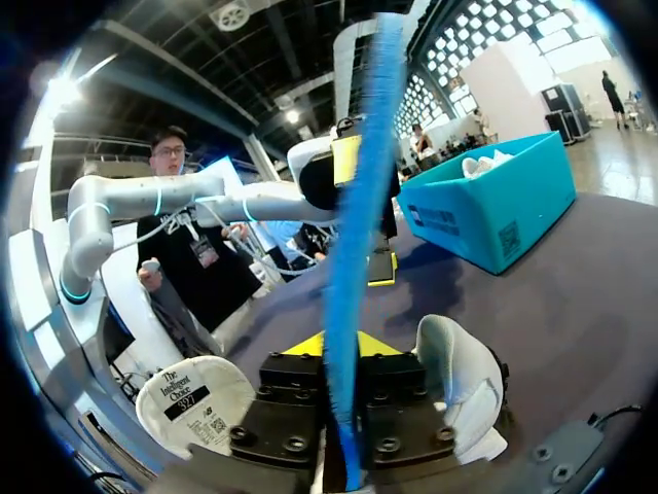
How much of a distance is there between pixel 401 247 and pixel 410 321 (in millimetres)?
300

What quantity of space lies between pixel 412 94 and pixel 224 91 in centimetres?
597.3

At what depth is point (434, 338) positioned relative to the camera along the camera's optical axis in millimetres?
98

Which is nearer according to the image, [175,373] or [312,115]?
[175,373]

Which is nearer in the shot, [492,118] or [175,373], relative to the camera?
[175,373]

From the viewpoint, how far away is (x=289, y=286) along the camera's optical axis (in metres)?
0.806

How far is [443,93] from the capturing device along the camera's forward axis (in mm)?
4919

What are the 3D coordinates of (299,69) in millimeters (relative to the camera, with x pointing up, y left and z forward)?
(4880, 1170, 4128)

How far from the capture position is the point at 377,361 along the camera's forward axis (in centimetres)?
7.9

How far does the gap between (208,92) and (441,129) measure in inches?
271.24

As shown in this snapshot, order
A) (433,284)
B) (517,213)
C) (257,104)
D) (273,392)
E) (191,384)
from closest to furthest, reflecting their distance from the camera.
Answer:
1. (273,392)
2. (191,384)
3. (517,213)
4. (433,284)
5. (257,104)

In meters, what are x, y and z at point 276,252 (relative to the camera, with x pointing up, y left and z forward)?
(0.008, 1.120, 3.468)

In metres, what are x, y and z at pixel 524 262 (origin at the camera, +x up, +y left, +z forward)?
(-0.014, -0.261, 0.231)

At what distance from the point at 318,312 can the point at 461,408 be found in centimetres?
42.4

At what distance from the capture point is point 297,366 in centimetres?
7.6

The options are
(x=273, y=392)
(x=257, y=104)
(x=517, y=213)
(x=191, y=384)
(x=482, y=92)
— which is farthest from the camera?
(x=257, y=104)

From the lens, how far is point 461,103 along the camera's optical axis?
4652 mm

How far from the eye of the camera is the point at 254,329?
579mm

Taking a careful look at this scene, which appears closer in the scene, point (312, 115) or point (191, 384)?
point (191, 384)

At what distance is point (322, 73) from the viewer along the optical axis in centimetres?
458.0

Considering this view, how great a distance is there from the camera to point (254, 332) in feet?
1.821

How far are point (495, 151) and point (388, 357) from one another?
0.559m

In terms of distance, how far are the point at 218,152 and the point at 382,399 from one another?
7.240m
